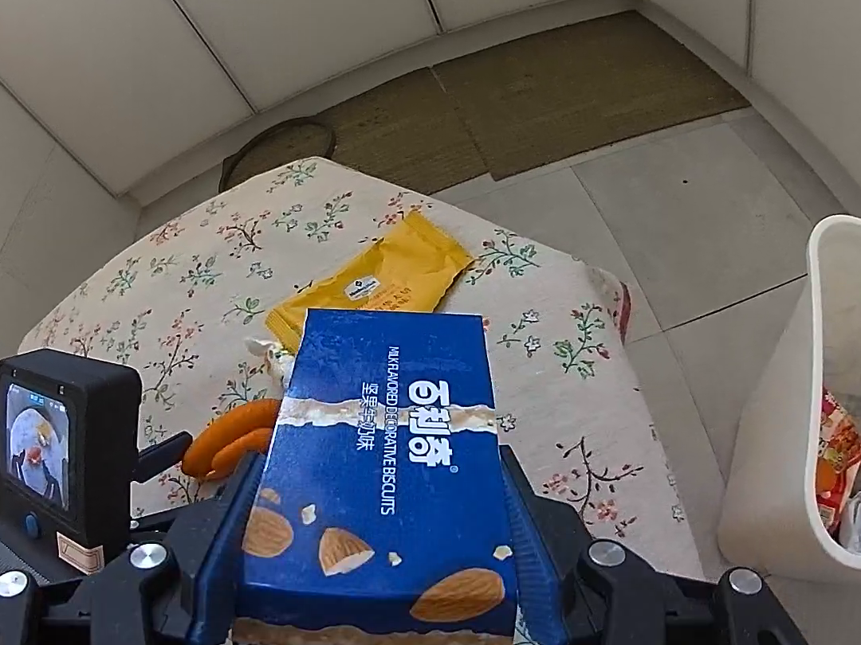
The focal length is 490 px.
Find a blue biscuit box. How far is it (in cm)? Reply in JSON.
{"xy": [380, 569], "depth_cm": 8.8}
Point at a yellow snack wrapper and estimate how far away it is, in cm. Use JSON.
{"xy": [407, 271], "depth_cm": 31.8}
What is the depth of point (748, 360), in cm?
43.3
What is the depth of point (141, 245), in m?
0.455
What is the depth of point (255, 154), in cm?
96.7
